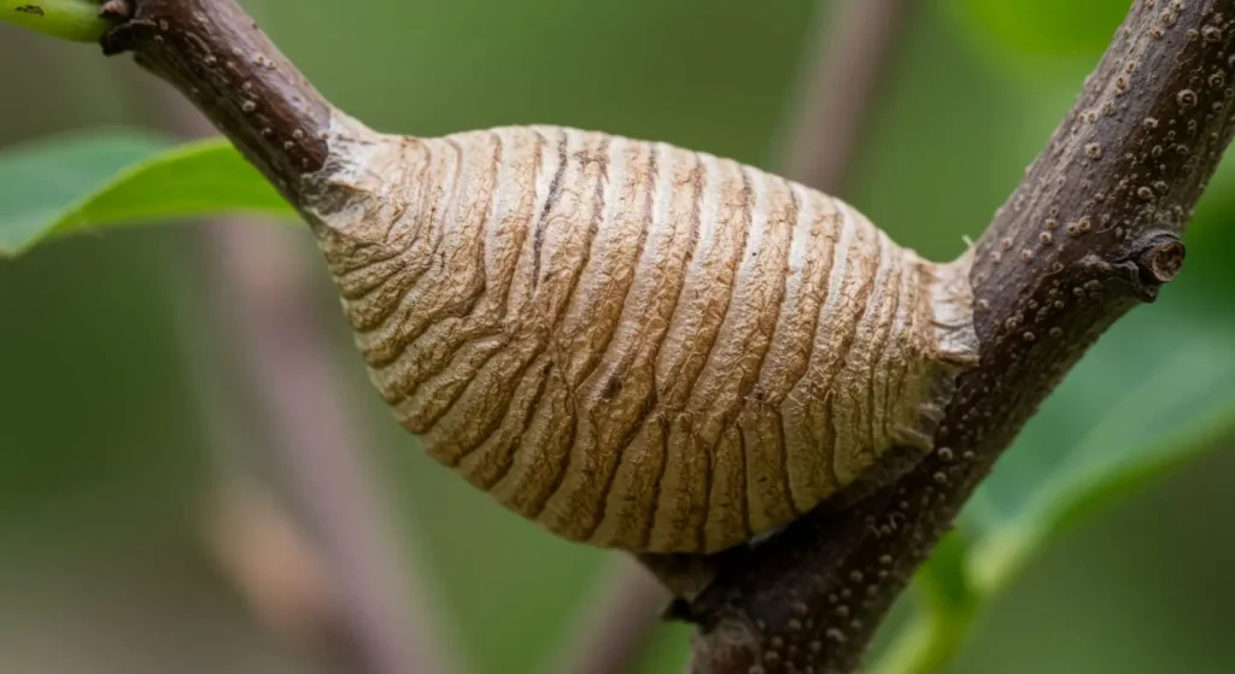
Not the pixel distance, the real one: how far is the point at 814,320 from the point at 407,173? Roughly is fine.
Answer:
2 centimetres.
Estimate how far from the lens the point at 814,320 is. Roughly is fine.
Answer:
8 centimetres.
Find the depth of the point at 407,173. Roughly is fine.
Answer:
9 centimetres.
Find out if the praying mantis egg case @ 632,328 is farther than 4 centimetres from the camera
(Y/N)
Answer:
Y.
